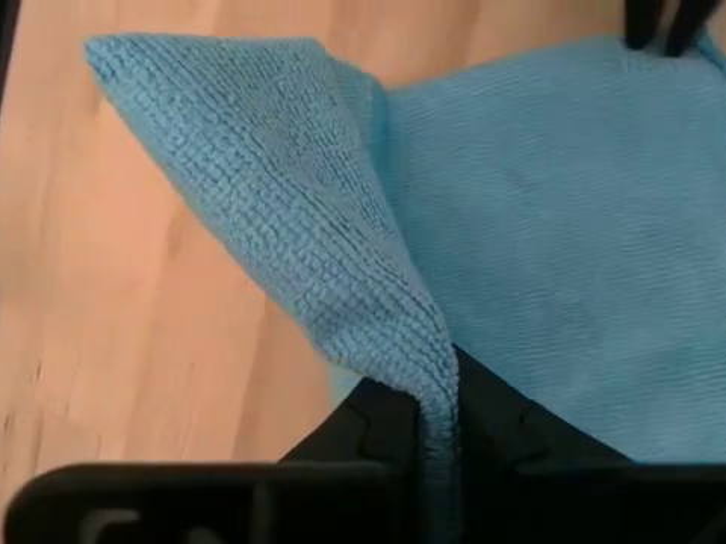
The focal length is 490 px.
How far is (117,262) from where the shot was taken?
190 millimetres

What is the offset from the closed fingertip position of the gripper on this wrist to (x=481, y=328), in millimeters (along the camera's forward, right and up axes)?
(31, 19, 3)

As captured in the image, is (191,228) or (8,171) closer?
(191,228)

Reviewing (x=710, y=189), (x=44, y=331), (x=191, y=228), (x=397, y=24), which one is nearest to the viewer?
(x=710, y=189)

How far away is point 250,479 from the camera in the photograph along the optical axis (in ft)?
0.115

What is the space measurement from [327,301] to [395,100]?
8.4 centimetres

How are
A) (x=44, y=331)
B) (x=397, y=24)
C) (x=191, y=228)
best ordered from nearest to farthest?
1. (x=397, y=24)
2. (x=191, y=228)
3. (x=44, y=331)

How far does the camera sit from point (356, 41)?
16.1 cm

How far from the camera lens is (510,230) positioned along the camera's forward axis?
0.140 meters

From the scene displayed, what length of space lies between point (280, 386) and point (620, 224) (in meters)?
0.115

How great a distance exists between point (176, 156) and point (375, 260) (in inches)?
1.78

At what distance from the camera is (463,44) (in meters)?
0.149

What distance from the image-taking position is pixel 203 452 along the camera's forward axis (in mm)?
173

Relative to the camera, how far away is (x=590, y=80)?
13.5 centimetres

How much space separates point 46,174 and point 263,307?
11.6cm

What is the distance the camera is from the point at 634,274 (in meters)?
0.130

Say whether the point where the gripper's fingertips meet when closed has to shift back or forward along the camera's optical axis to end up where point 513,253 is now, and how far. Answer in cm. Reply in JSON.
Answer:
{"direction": "forward", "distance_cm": 3.1}

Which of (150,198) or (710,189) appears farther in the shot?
(150,198)

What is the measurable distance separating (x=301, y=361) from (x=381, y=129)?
0.078m

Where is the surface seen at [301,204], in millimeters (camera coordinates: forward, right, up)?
(99, -12, 13)

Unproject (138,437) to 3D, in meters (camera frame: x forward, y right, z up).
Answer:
(0.182, -0.082, -0.061)

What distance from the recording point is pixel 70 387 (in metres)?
0.195

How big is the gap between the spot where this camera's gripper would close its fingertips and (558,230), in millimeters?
58

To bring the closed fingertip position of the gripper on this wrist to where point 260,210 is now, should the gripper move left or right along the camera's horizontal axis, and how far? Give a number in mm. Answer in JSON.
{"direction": "left", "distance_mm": 35}

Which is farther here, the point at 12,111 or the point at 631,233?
the point at 12,111

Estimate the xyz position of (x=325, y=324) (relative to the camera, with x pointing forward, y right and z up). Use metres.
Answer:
(0.095, -0.007, -0.010)

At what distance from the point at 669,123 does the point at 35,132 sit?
23.3cm
